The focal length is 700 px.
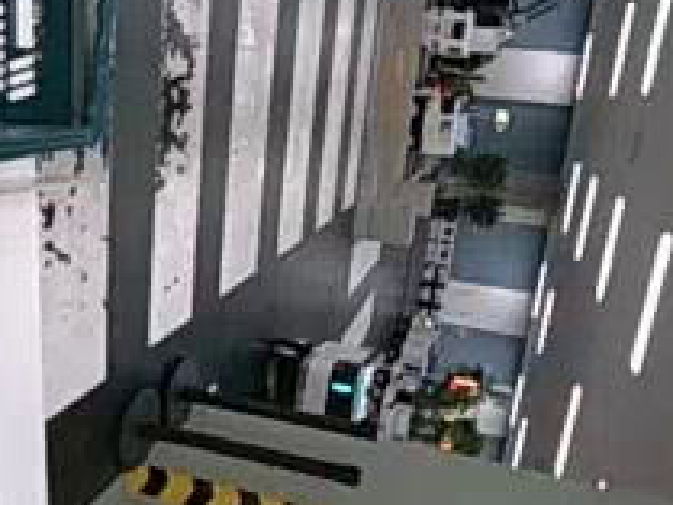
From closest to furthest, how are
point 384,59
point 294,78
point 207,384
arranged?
point 207,384
point 294,78
point 384,59

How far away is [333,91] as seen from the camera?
16.447ft

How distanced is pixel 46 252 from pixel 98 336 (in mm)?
451

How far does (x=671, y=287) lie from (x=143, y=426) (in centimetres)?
466.0

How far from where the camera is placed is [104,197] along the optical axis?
2.18 m

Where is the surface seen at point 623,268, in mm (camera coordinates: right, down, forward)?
(2958, 177, 7623)

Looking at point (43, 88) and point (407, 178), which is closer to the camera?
point (43, 88)

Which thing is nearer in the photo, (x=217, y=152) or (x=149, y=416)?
(x=149, y=416)

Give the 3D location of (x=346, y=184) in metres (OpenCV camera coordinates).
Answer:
(0.065, -0.572, 6.028)

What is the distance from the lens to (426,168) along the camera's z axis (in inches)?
400.25

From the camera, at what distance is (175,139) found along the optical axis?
103.31 inches

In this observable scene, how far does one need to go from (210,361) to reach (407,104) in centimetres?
514.0

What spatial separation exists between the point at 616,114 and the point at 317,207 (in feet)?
20.22

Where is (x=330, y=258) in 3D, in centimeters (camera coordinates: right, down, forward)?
(-6.9, 5.7, 586.8)

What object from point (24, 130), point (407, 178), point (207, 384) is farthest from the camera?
point (407, 178)

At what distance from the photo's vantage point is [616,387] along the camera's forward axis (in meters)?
6.92

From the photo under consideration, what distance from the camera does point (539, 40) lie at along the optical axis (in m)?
13.47

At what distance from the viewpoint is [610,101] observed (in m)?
10.25

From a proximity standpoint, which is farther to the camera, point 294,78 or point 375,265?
point 375,265

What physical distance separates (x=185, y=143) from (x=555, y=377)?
347.03 inches

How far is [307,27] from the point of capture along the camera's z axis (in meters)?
4.09

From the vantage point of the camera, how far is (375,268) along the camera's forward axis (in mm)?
8769

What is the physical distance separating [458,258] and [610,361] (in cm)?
668.8
